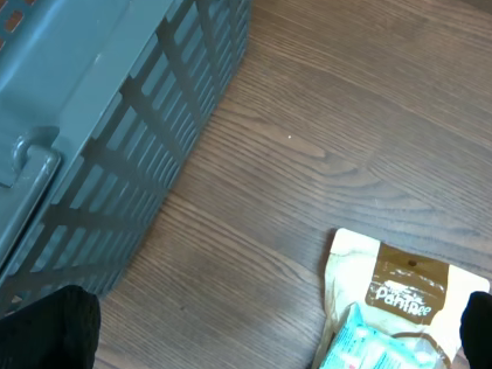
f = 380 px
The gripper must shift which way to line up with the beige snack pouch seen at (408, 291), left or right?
Right.
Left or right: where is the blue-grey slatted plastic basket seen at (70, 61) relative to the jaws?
Left.
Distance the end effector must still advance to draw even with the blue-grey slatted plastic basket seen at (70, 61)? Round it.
15 inches.
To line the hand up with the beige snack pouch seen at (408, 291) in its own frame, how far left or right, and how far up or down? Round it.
Right 5 inches, down 7 inches.
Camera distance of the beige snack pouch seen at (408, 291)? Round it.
14 inches.
